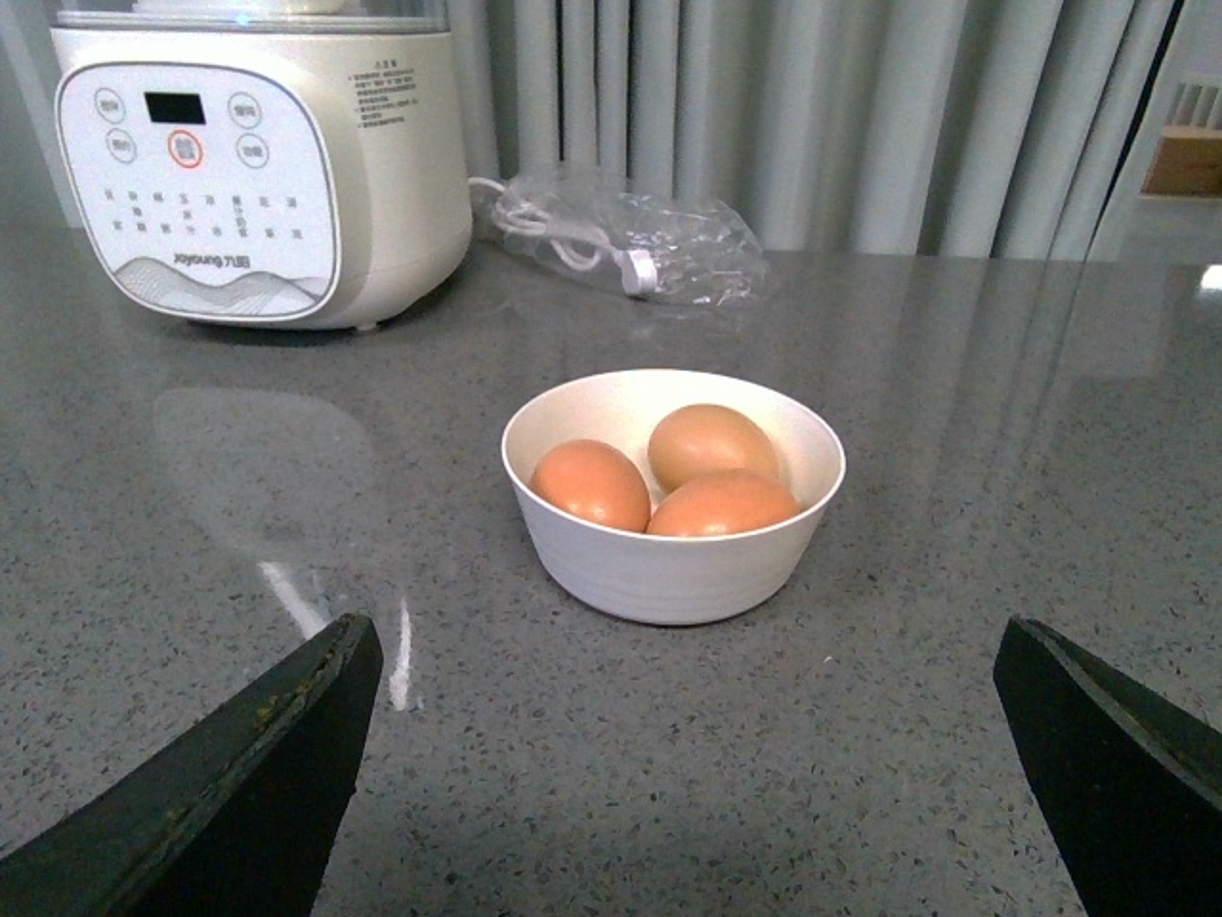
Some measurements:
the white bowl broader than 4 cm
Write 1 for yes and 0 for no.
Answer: 1
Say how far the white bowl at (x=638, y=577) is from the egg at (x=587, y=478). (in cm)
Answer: 4.3 cm.
